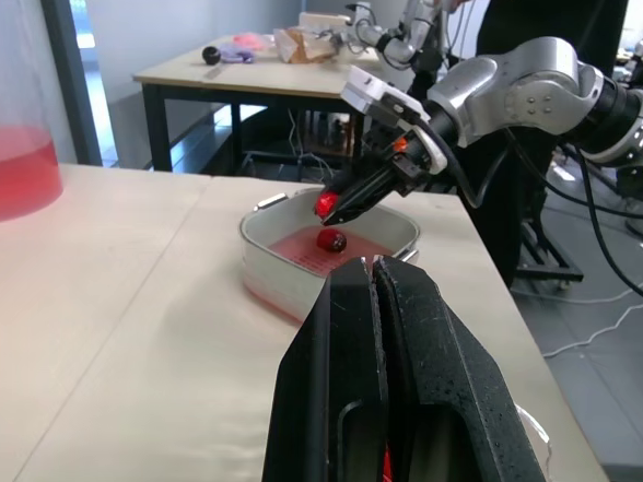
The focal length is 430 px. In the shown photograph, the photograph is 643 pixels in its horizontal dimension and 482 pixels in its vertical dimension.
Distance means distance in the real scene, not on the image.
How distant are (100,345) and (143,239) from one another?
0.570ft

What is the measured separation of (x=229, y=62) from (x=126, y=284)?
3.839 ft

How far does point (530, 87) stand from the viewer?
324mm

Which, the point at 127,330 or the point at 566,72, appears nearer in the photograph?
the point at 566,72

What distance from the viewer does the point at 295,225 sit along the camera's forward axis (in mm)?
473

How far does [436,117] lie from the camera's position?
36.0cm

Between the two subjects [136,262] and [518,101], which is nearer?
[518,101]

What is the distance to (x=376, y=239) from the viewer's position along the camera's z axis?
44.3 cm

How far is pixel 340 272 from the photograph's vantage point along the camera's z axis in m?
0.082

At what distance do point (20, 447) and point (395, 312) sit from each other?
32.7 centimetres

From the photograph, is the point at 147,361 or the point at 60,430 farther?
the point at 147,361

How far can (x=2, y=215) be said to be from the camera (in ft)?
1.744

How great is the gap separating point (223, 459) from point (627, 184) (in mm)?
379

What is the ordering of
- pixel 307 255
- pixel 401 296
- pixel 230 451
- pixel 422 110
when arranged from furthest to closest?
pixel 307 255, pixel 422 110, pixel 230 451, pixel 401 296

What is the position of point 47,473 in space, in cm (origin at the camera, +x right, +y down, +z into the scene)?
(-17.2, 14.6, 27.3)

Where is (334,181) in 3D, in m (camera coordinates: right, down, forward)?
(0.012, -0.053, 0.389)

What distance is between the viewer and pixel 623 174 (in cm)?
34.9

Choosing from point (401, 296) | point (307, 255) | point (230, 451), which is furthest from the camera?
point (307, 255)

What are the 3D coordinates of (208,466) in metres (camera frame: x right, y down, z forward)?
(-0.073, 0.147, 0.282)

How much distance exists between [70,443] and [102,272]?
0.204 metres

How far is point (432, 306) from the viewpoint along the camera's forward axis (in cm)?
7.2

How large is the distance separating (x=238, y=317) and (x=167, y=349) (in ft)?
0.222

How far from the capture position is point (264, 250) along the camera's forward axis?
1.208 ft
